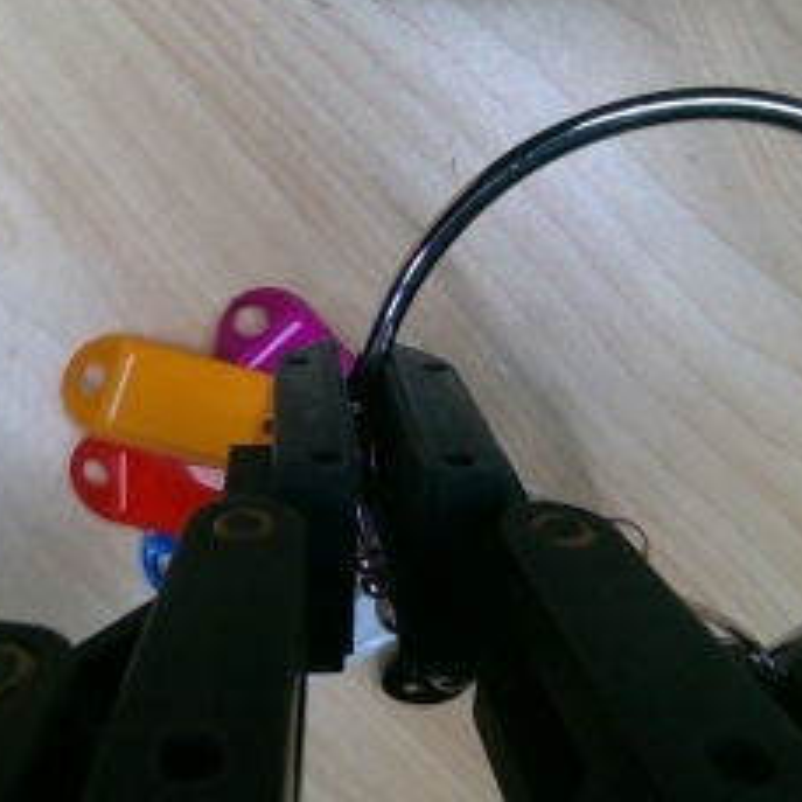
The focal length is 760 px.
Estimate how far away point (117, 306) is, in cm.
15.9
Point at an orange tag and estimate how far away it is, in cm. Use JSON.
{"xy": [155, 397], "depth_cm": 15.2}
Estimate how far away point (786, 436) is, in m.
0.192
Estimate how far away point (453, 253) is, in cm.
16.7
